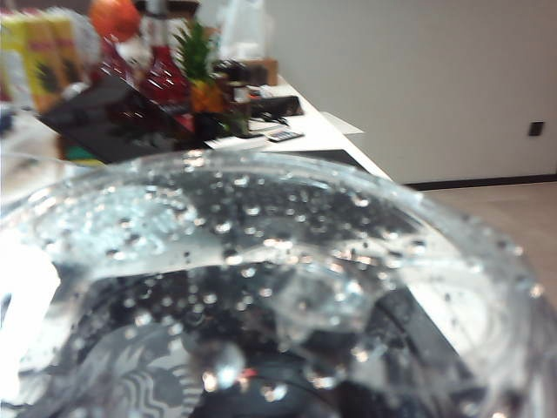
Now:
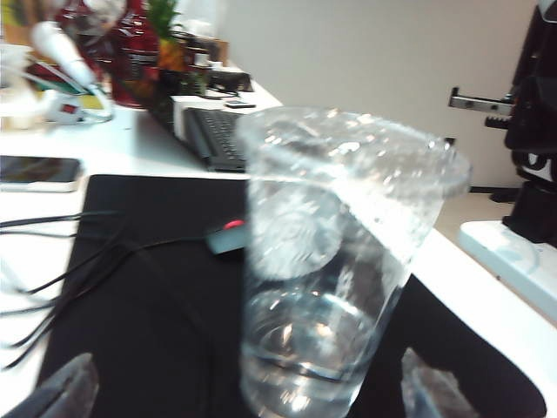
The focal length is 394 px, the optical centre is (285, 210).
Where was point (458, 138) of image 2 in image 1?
[546, 122]
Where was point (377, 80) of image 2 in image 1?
[446, 71]
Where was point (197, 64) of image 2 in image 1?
[237, 99]
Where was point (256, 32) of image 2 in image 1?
[308, 42]
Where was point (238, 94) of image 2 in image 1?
[286, 121]
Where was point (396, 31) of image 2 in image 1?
[463, 15]
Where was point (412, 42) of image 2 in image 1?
[484, 23]
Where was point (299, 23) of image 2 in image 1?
[353, 25]
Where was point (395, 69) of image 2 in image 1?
[466, 56]
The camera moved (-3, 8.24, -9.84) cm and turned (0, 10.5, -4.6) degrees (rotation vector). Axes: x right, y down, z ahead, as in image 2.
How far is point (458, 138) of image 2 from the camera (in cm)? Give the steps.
Match in image 1: (546, 122)
Lens distortion: small
Without the rotation = (546, 122) rotated by (0, -10.5, 4.6) degrees = (458, 147)
Parallax in y = 147 − 138 = 9 px, too small to triangulate
Estimated depth ≈ 286.9 cm
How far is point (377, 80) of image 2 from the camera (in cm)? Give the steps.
Match in image 1: (446, 71)
Lens distortion: small
Without the rotation = (446, 71) rotated by (0, -10.5, 4.6) degrees = (377, 89)
Parallax in y = 89 − 80 = 9 px, too small to triangulate
Estimated depth ≈ 242.0 cm
